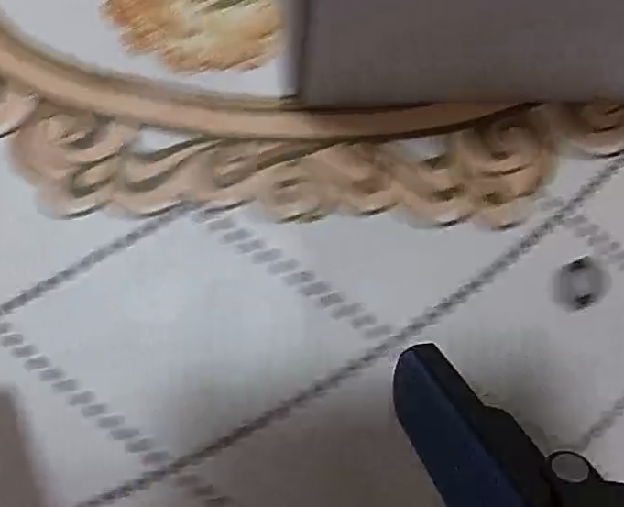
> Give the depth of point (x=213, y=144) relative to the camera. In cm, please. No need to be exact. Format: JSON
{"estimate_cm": 15}
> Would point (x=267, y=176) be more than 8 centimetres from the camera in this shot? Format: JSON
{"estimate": true}
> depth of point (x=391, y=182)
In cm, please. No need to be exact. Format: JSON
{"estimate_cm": 15}
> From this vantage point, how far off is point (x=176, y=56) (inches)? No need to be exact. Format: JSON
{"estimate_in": 6}
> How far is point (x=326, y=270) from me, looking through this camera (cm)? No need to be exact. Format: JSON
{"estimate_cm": 14}
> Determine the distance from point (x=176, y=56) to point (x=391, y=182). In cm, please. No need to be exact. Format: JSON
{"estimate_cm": 7}
